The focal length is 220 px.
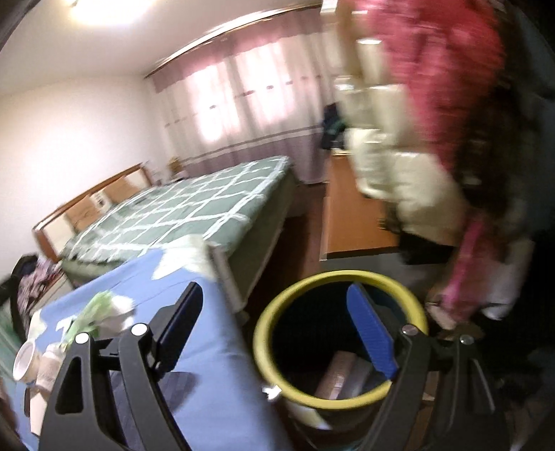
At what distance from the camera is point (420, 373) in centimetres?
4.6

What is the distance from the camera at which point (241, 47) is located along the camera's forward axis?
2.404m

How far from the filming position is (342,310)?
1.281 ft

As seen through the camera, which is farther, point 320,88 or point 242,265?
point 320,88

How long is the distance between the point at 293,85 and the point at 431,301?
10.134 ft

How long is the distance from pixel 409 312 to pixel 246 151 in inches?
127.11

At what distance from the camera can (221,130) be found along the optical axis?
3.109 m

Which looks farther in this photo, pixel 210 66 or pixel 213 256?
pixel 210 66

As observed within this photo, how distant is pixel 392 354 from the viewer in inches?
2.40

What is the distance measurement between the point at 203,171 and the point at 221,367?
3.618 metres

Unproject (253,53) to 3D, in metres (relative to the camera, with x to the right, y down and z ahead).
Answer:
(-0.337, -2.486, 2.437)

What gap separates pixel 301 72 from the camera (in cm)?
246.8

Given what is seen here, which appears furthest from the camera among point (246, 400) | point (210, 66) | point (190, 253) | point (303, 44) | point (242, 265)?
point (210, 66)

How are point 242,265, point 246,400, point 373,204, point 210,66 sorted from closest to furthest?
point 246,400 < point 373,204 < point 242,265 < point 210,66

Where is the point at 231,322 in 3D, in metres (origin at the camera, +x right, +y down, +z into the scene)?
(-0.068, 0.144, 0.298)

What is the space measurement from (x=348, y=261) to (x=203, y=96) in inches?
134.18

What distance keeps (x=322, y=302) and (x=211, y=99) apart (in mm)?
3459

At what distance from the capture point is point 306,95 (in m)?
2.617

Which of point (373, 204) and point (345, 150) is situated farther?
point (345, 150)

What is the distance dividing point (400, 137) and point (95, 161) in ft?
10.839

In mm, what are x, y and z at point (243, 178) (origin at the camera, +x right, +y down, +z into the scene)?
(-285, -391, 1794)

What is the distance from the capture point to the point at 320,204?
2.636 meters

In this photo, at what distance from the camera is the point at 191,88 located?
2.851 metres
